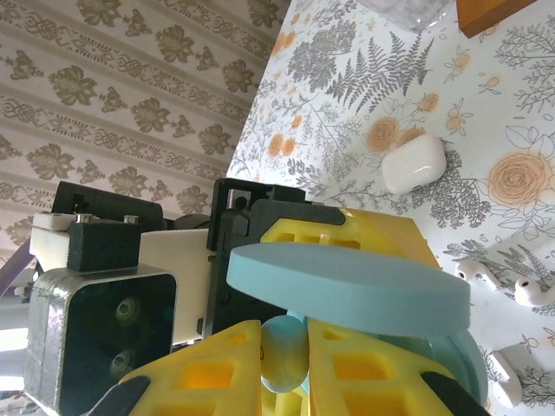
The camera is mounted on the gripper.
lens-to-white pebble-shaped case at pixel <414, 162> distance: 12 in.
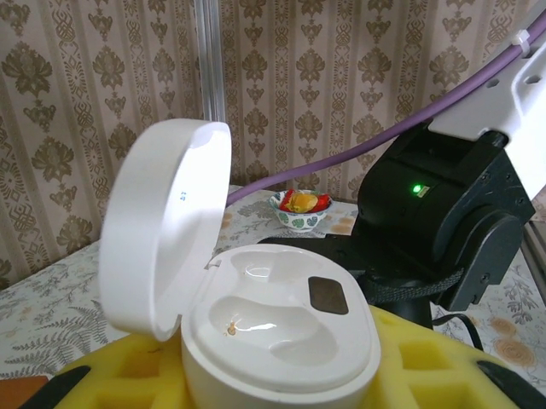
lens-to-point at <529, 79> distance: 7 in.
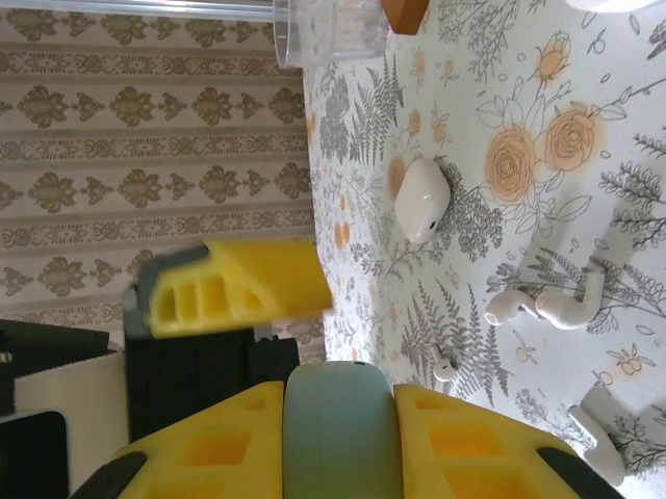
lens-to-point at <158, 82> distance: 28 in.
